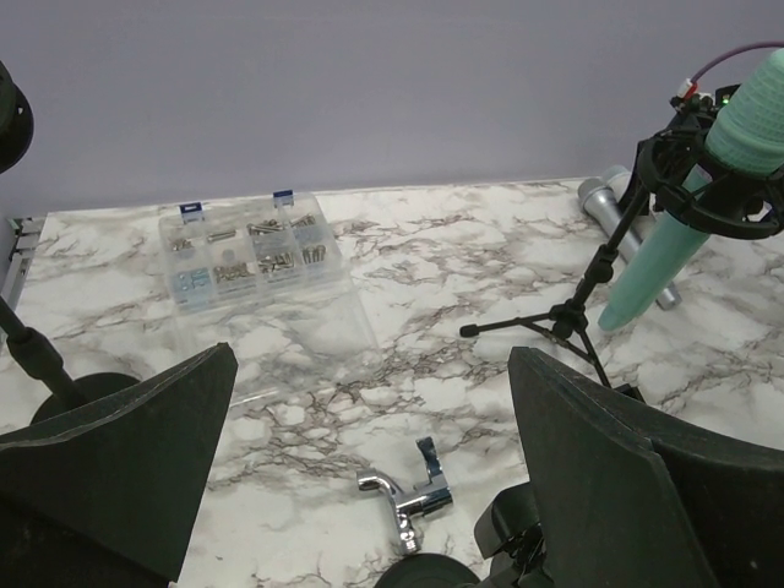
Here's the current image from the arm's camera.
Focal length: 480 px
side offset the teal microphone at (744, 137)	Right: 197 mm.
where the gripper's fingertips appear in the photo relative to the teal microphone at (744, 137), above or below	Below.
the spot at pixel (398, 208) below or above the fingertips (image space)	Above.
